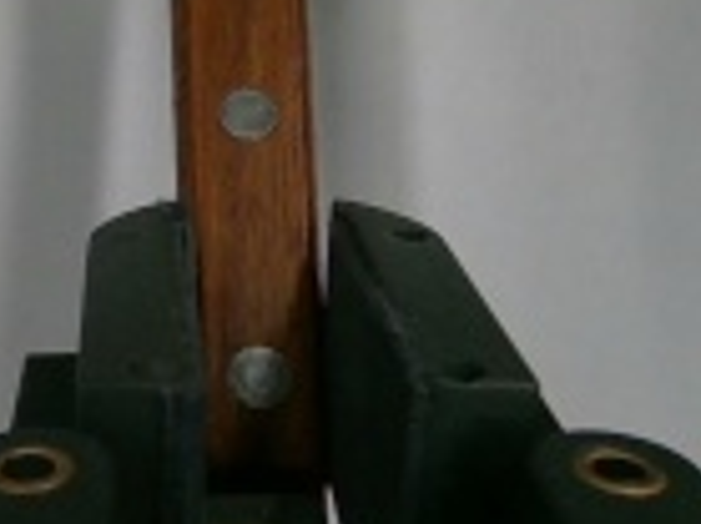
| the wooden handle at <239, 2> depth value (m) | 0.10 |
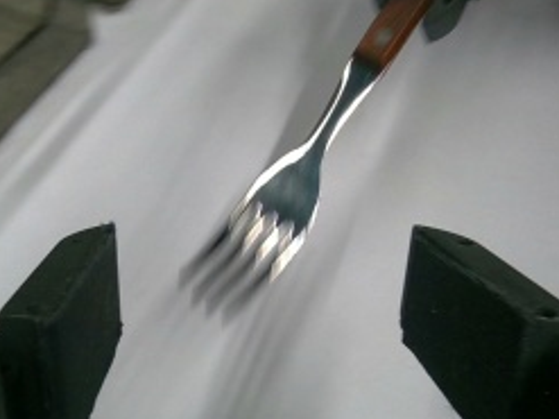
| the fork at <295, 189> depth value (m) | 0.20 |
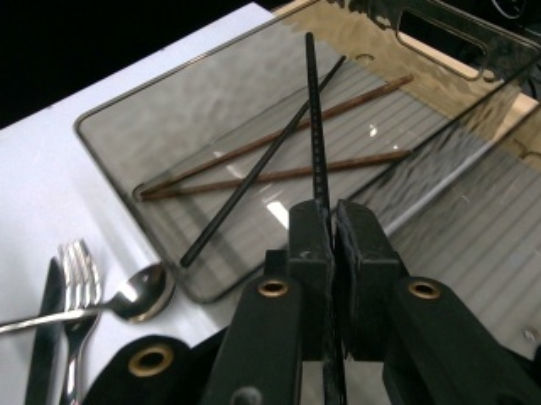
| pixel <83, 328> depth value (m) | 0.24 |
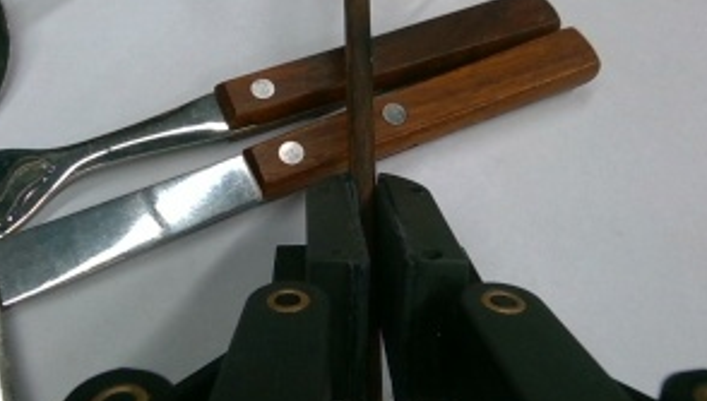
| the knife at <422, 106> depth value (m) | 0.13 |
